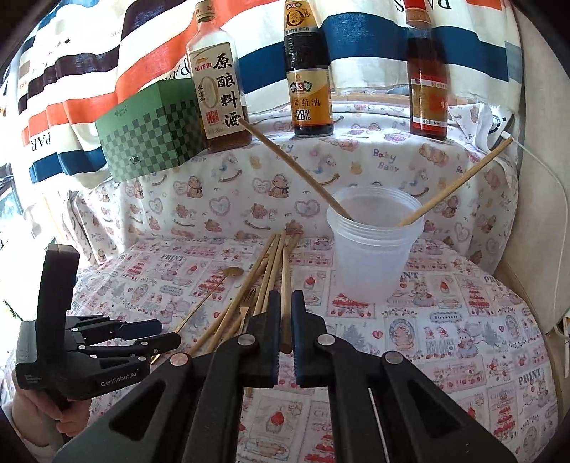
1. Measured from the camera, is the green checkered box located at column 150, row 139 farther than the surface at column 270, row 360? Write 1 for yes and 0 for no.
1
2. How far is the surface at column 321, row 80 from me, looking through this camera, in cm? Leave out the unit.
22.8
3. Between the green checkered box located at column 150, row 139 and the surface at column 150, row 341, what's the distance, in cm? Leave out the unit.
26.6
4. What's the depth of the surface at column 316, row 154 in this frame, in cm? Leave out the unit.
25.9
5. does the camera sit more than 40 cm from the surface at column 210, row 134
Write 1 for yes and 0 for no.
0
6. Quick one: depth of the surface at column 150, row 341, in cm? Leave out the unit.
16.1
